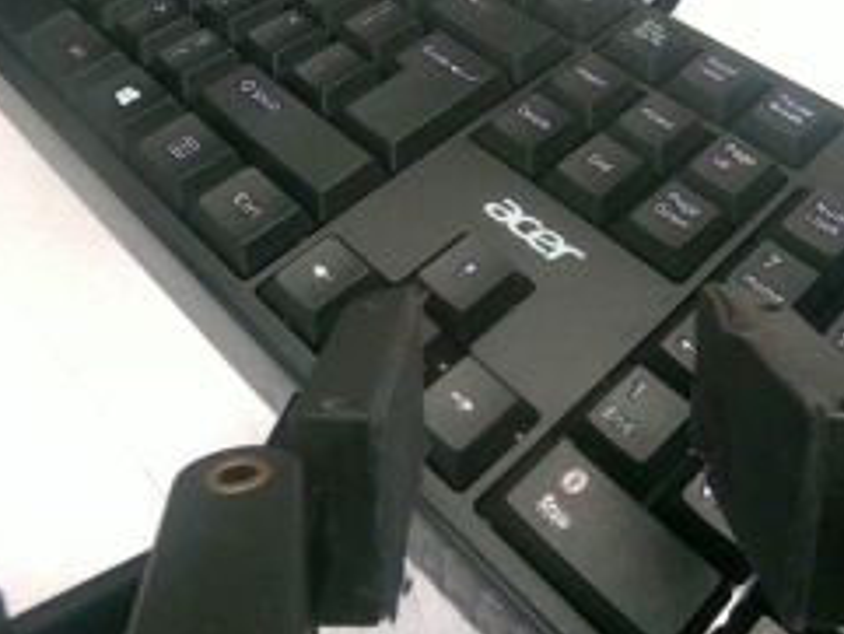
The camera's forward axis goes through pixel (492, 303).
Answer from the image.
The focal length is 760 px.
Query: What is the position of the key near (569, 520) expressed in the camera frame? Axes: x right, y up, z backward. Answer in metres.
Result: (0.012, -0.033, -0.115)
